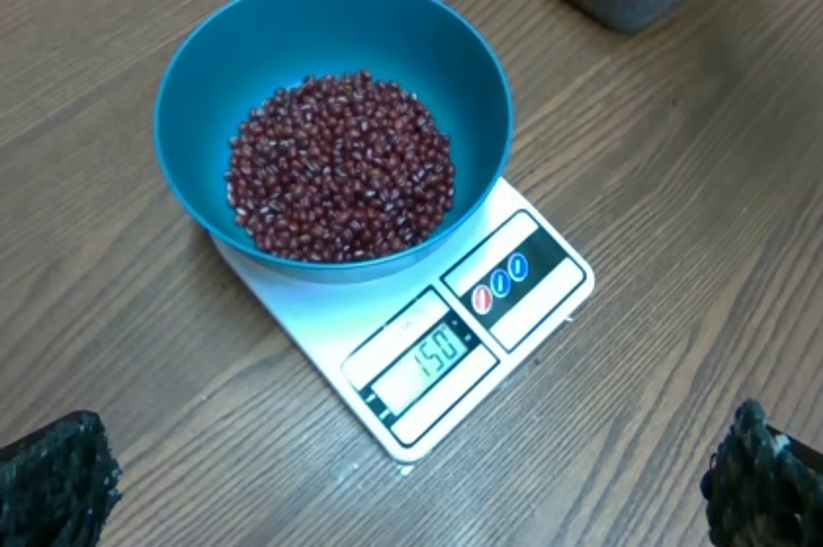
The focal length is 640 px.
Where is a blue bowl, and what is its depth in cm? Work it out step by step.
Pixel: (319, 26)
Edge pixels: (222, 10), (447, 235)
Size in pixels = sqrt((447 - 222)**2 + (235 - 10)**2) = 318 px
True size ~ 16.3 cm
Distance = focal length * true size / size in pixels = 640 * 16.3 / 318 = 32.8 cm
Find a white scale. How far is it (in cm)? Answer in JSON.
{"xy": [415, 336], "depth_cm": 33.6}
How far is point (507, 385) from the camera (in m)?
0.347
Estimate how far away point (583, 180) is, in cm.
40.8
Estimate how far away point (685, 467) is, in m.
0.333
